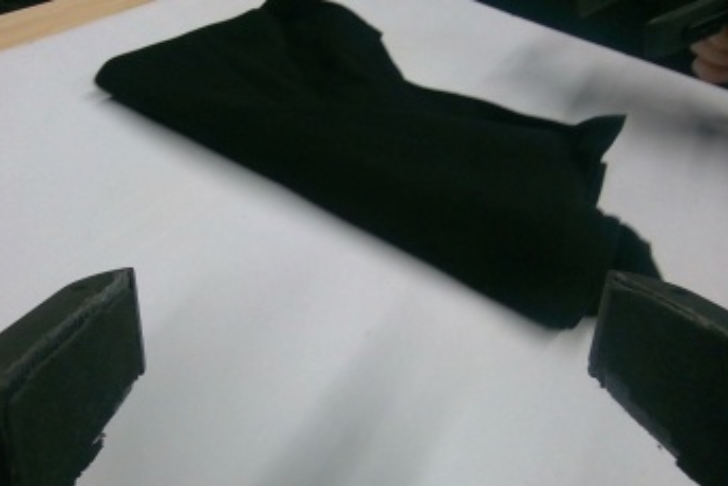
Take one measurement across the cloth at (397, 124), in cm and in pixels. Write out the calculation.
True size ≈ 33.4 cm
Edges: (209, 25), (653, 259)
Apparent size = √((653 − 209)² + (259 − 25)²) = 502 px
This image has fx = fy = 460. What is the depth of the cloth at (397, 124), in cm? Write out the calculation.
Distance from the camera = focal length × true size / apparent size = 460 × 33.4 / 502 = 30.6 cm
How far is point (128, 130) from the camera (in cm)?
28.9
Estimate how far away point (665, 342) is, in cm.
7.5
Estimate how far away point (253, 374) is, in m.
0.194
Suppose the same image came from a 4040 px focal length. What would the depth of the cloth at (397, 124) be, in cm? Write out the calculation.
Distance from the camera = focal length × true size / apparent size = 4040 × 33.4 / 502 = 268.8 cm
